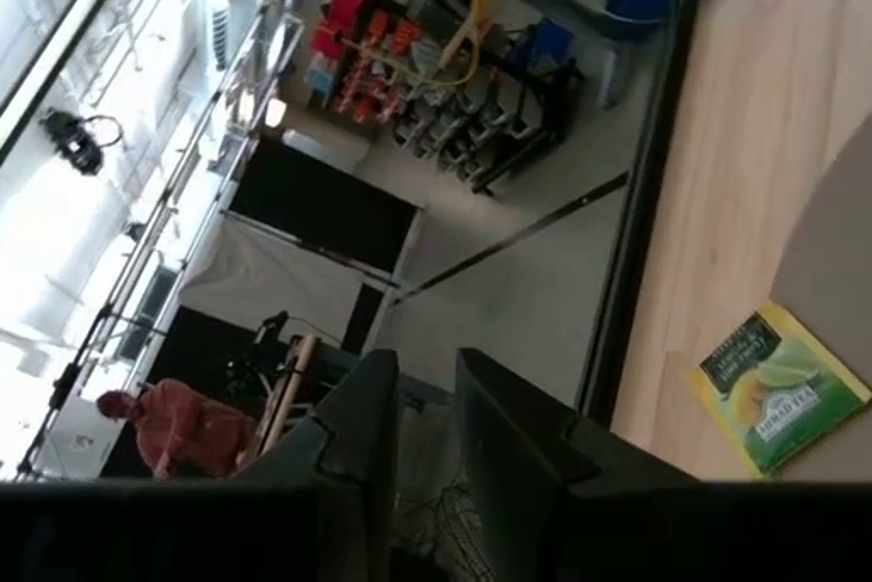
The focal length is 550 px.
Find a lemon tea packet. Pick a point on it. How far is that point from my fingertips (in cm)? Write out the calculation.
Where the fingertips would meet: pixel (429, 377), depth: about 11.0 cm
Lemon tea packet: pixel (779, 392), depth: about 26.8 cm
Forward = object depth - fingertip depth = 26.8 - 11.0 = 15.8 cm
Right of the fingertips: about 18.7 cm
Down from the fingertips: about 3.6 cm
Total distance = sqrt(forward^2 + right^2 + down^2) = sqrt(15.8^2 + 18.7^2 + 3.6^2) = 24.7 cm
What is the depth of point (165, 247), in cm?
476.7
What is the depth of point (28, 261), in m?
3.998
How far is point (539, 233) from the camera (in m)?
2.694
